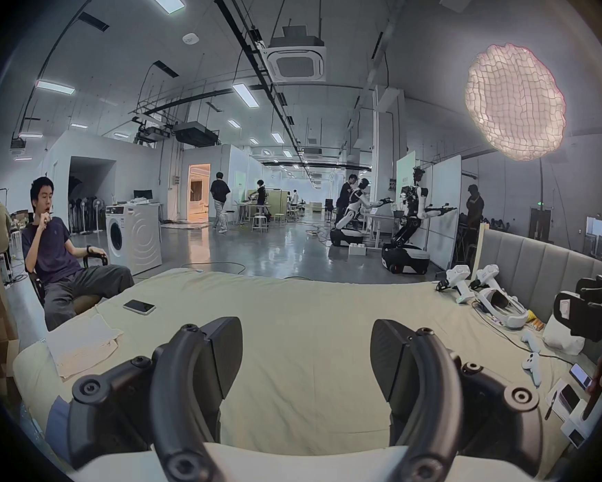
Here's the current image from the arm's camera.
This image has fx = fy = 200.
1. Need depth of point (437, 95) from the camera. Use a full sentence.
Point (437, 95) lies at roughly 396.9 cm from the camera.
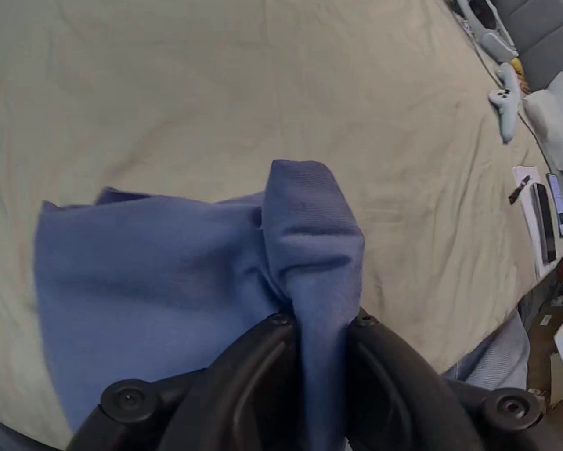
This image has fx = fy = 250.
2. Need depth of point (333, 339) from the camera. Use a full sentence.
Point (333, 339) lies at roughly 8.6 cm from the camera.
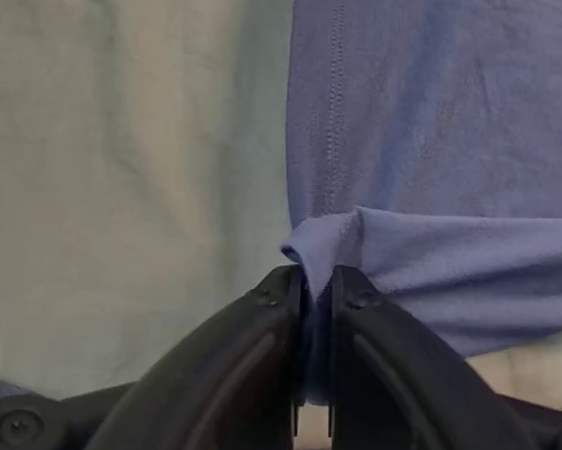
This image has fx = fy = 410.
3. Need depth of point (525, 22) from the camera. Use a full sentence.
Point (525, 22) lies at roughly 15.1 cm from the camera.
